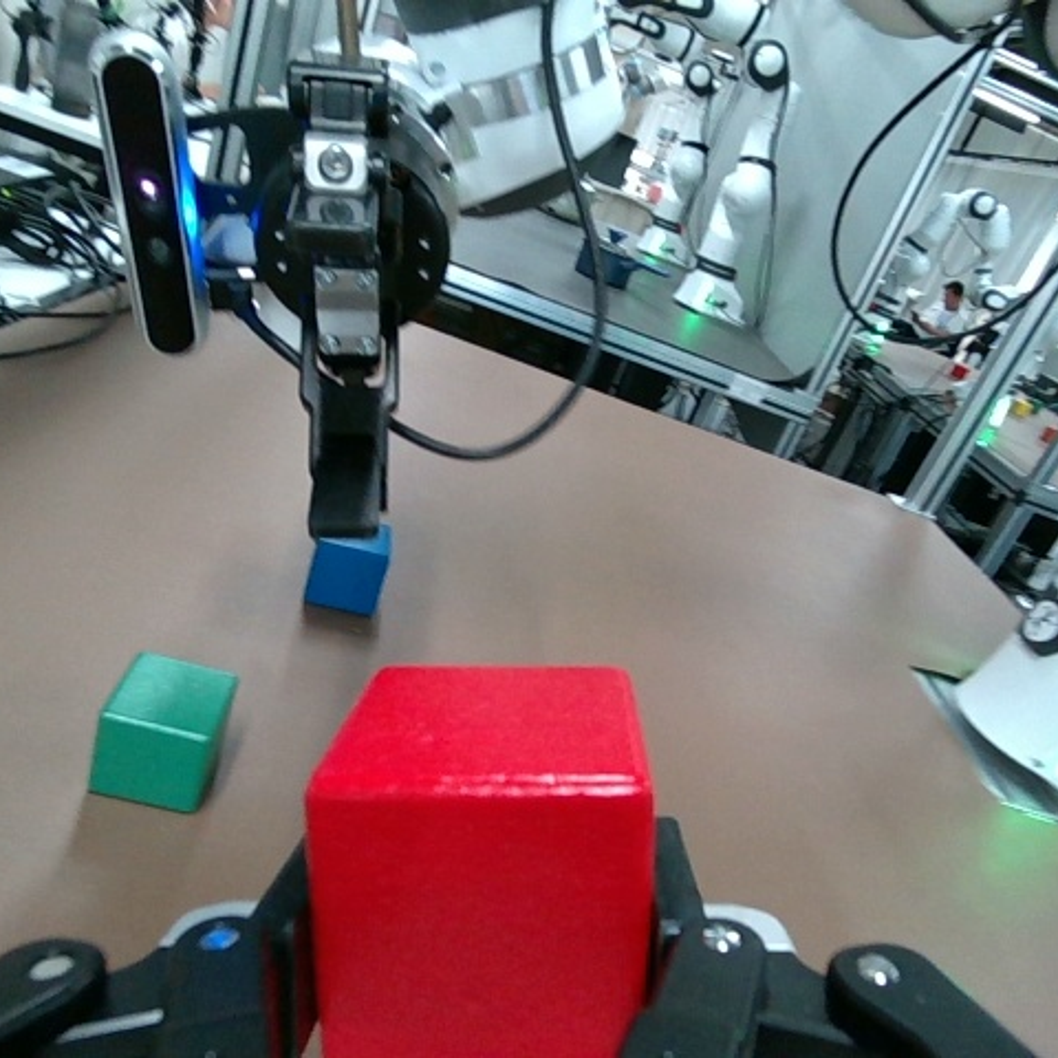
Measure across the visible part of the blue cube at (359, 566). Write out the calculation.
Physical span ≈ 5.3 cm
Edge pixels: (311, 556), (387, 572)
Apparent span = √((387 - 311)² + (572 - 556)²) = 78 px
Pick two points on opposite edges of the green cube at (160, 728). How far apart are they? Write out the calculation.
Physical span ≈ 6.9 cm
Edge pixels: (141, 804), (178, 661)
Apparent span = √((178 - 141)² + (804 - 661)²) = 148 px
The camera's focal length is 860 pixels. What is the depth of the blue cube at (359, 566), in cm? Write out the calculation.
Distance from the camera = focal length × physical span / apparent span = 860 × 5.3 / 78 = 58.4 cm
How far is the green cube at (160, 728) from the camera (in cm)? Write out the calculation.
Distance from the camera = focal length × physical span / apparent span = 860 × 6.9 / 148 = 40.1 cm
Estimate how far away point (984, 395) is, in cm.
144.6
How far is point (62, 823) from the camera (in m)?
0.390
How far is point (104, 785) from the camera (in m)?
0.405
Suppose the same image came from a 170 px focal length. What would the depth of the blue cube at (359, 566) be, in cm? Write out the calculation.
Distance from the camera = focal length × physical span / apparent span = 170 × 5.3 / 78 = 11.6 cm
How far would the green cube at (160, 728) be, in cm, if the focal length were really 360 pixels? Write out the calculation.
Distance from the camera = focal length × physical span / apparent span = 360 × 6.9 / 148 = 16.8 cm
